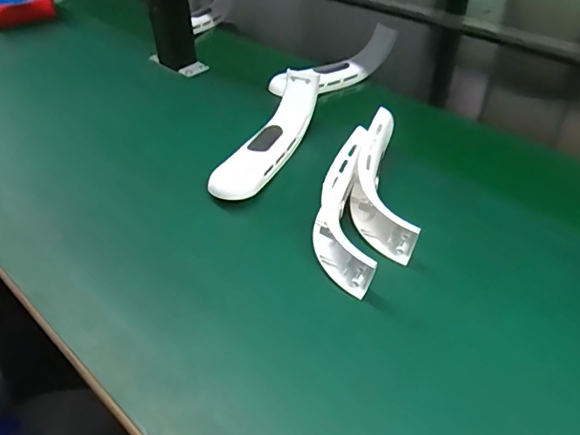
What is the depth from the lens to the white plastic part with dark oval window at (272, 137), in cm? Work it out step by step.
Opposite edges: (318, 75), (223, 200)
True size across the line of sight ≈ 17.3 cm
Size in the image = √((318 - 223)² + (200 - 75)²) = 157 px
Focal length ≈ 500 px
Distance = focal length · true size / size in the image = 500 · 17.3 / 157 = 55.1 cm
